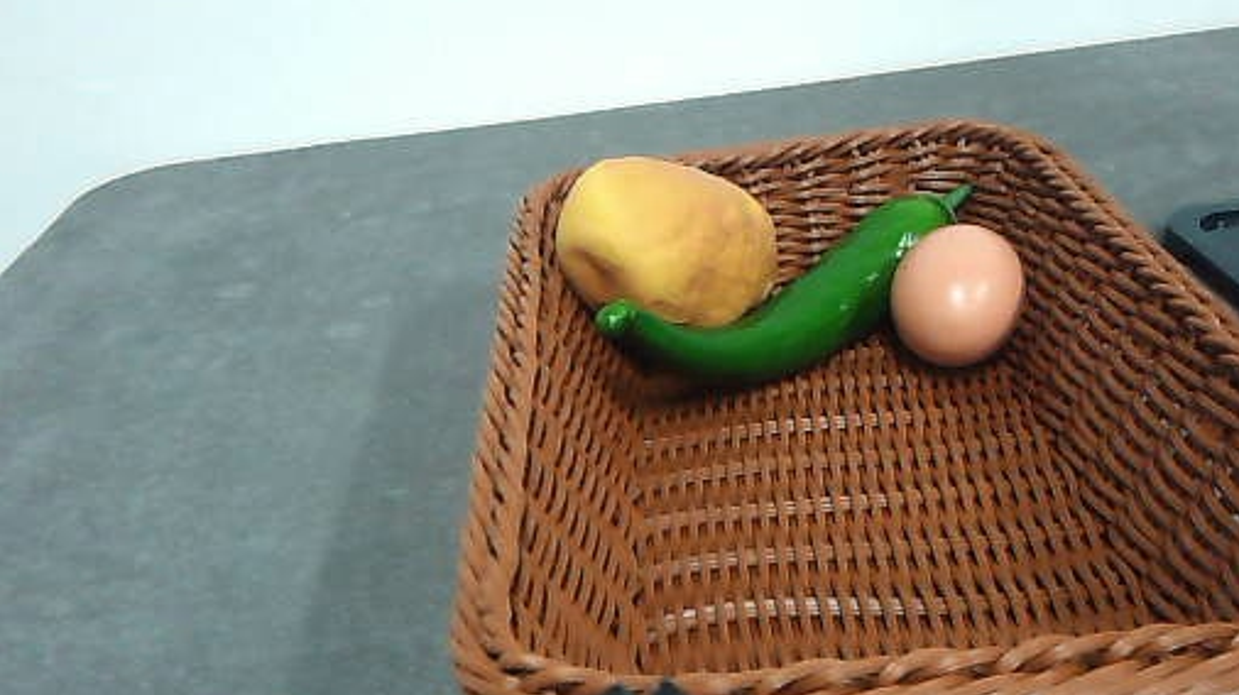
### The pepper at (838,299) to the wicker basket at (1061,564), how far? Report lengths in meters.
0.126

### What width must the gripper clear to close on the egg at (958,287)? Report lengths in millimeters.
41

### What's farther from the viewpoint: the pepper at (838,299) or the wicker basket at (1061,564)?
pepper

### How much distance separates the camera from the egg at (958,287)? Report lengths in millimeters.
357

